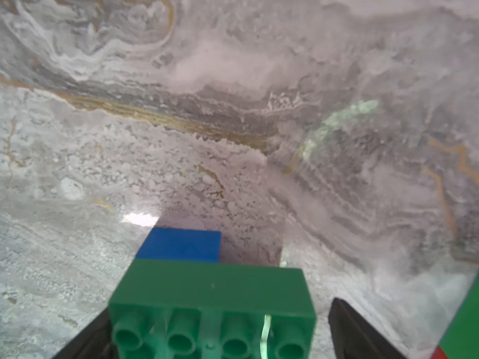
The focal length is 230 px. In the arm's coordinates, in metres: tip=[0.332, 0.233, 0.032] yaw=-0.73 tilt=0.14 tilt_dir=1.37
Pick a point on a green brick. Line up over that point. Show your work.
Green brick: at (209, 290)
Going straight down, the gripper lands at: (227, 313)
Offset right in the picture: about -0.004 m
Offset up in the picture: about 0.024 m
Picture right, in the arm's axes = (cos(yaw), sin(yaw)) = (cos(-0.73), sin(-0.73)) = (0.745, -0.667)
Picture up, in the arm's axes = (-sin(yaw), cos(yaw)) = (0.667, 0.745)
Move = offset right * picture right + offset up * picture up = -0.004 * (0.745, -0.667) + 0.024 * (0.667, 0.745) = (0.013, 0.021) m
New position = tip + move = (0.332, 0.233) + (0.013, 0.021) = (0.345, 0.254) m
Length of the move = sqrt(0.013^2 + 0.021^2) = 0.025 m
Lined up before moving (within 0.02 m)? 0.025 >= 0.02, so no
